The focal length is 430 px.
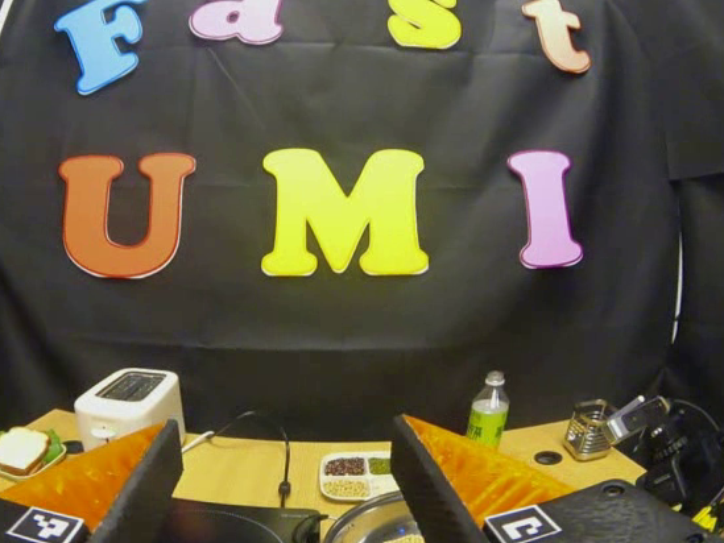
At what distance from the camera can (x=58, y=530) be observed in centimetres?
5.3

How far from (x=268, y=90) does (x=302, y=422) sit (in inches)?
31.28

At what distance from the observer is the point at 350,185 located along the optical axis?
0.831 metres

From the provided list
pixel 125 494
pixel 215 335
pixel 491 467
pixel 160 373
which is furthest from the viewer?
pixel 215 335

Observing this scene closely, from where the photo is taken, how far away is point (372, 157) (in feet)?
2.745

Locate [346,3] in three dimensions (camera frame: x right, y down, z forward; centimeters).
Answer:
(-1.0, -71.7, 81.3)

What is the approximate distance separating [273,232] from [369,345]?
32.1 centimetres

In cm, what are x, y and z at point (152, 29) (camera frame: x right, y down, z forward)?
(-45.4, -62.3, 71.7)

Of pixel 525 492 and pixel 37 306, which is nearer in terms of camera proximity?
pixel 525 492

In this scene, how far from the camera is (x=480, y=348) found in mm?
850

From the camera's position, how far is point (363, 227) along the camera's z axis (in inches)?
32.89

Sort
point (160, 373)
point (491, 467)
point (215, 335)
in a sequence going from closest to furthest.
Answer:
point (491, 467)
point (160, 373)
point (215, 335)

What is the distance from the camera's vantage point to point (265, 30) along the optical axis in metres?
0.778

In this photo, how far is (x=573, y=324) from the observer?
2.772 feet

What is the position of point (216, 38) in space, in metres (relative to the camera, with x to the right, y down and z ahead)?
(-0.302, -0.582, 0.755)

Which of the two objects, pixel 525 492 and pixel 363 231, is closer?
pixel 525 492

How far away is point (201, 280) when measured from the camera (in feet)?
2.563

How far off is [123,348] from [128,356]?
0.022 meters

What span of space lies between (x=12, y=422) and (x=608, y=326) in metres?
1.384

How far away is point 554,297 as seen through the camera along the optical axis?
85.4cm

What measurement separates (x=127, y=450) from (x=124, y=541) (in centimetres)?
4.6

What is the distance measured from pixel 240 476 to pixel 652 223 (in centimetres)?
104.4

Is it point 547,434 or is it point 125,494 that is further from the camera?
point 547,434
